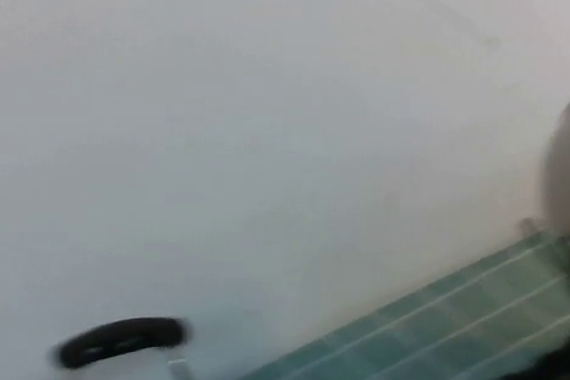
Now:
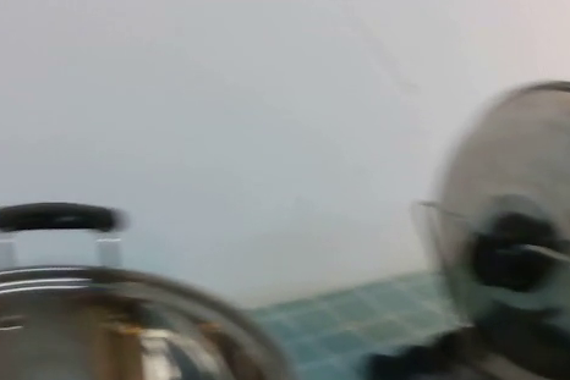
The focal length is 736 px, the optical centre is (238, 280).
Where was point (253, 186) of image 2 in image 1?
[329, 206]
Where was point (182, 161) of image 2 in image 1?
[244, 209]
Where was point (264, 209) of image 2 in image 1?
[348, 224]
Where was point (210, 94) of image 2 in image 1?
[257, 134]
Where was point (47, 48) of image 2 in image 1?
[67, 154]
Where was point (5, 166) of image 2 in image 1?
[62, 276]
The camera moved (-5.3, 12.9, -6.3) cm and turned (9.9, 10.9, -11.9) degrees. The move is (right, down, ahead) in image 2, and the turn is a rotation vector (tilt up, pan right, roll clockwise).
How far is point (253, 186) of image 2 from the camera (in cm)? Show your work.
Match in image 1: (329, 206)
Lens distortion: small
With the camera's turn undone = (329, 206) rotated by (-9.9, -10.9, 11.9) degrees = (189, 339)
Shift in y = 339 − 186 = 153 px
Pixels from centre = 339 − 280 = 59 px
Depth = (focal length × move down − pixels from centre × move ahead) ÷ shift = (736 × 12.9 − 59 × (-6.3)) ÷ 153 = (9494.4 − (-371.7)) ÷ 153 = 9866.1 ÷ 153 = 64.5 cm
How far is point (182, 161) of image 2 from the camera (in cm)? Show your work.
Match in image 1: (244, 209)
Lens distortion: small
With the camera's turn undone = (244, 209) rotated by (-9.9, -10.9, 11.9) degrees = (105, 324)
Shift in y = 324 − 161 = 163 px
Pixels from centre = 324 − 280 = 44 px
Depth = (focal length × move down − pixels from centre × move ahead) ÷ shift = (736 × 12.9 − 44 × (-6.3)) ÷ 163 = (9494.4 − (-277.2)) ÷ 163 = 9771.6 ÷ 163 = 59.9 cm
